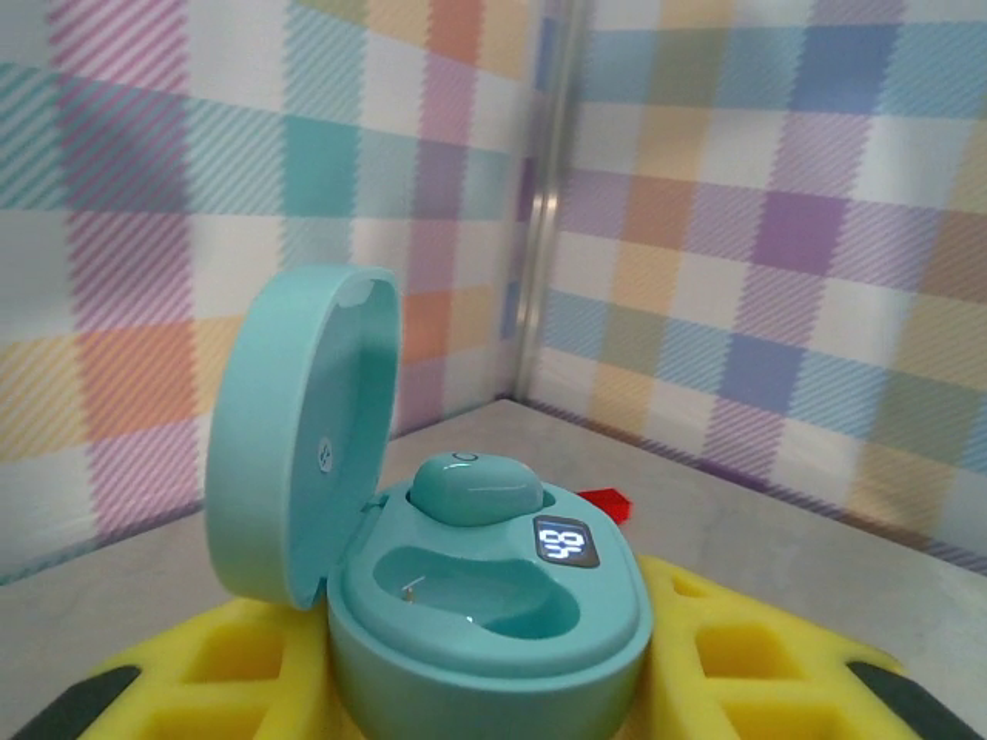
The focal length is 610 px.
(1) Based on this photo, what's the distance between the round lid at (x=269, y=438) and the blue earbud at (x=464, y=489) (meters)? Number only.
Solution: 0.039
(2) What is the real-world size of the blue earbud at (x=464, y=489) at its longest (meters)? Number only.
Solution: 0.020
(3) I'm trying to tell which is farther from the camera, the round lid at (x=269, y=438) or the teal charging case at (x=485, y=592).
Solution: teal charging case
(4) Where along the depth axis is the blue earbud at (x=464, y=489), counting from the camera (meters)? Number only.
Solution: 0.087
(5) Give me the width of the blue earbud at (x=464, y=489), please. Answer in meters. Number only.
Solution: 0.011
